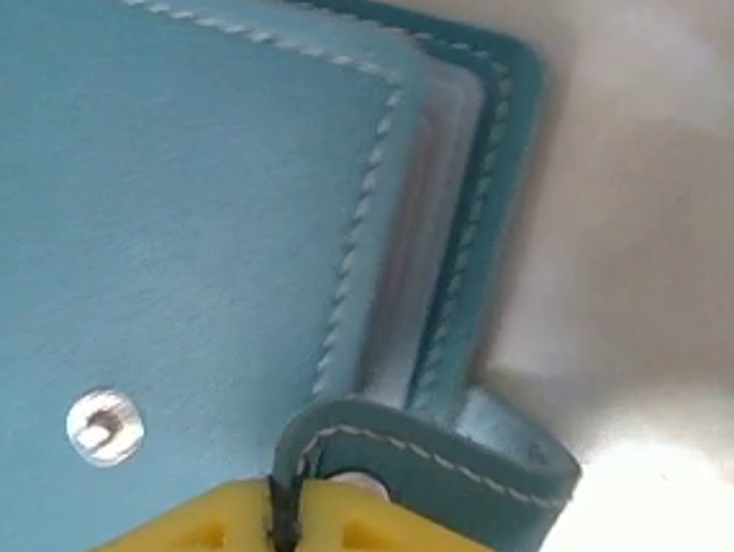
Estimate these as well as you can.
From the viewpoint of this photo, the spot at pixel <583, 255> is 11.8 centimeters away.
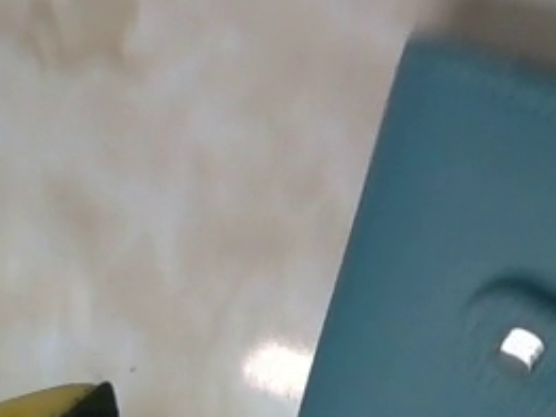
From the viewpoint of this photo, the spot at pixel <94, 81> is 24.1 centimeters away.
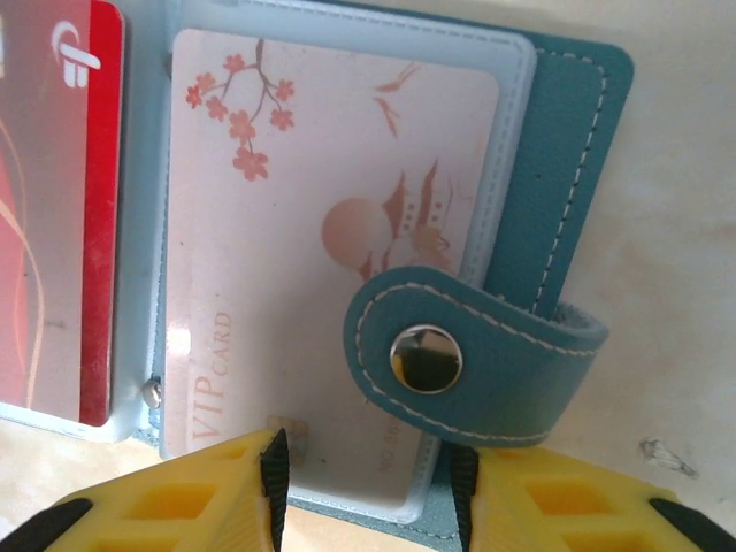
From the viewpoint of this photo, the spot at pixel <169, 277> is 8.7 centimeters away.
